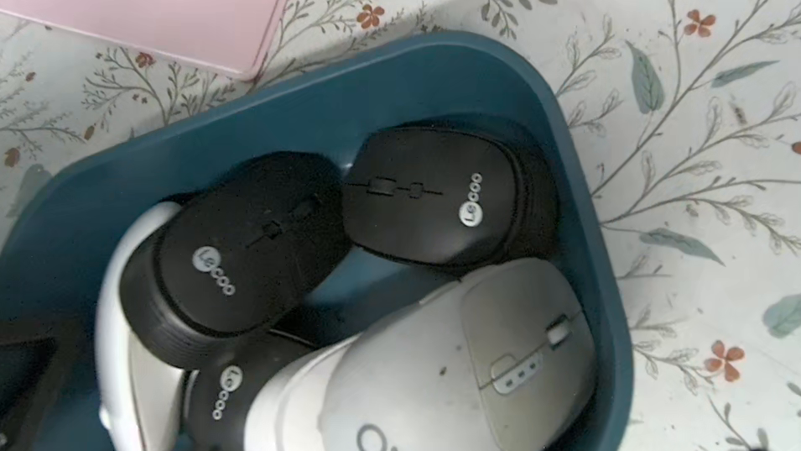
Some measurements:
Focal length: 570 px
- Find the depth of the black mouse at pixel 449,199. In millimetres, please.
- About 226mm.
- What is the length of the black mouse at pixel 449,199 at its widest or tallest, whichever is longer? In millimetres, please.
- About 92mm.
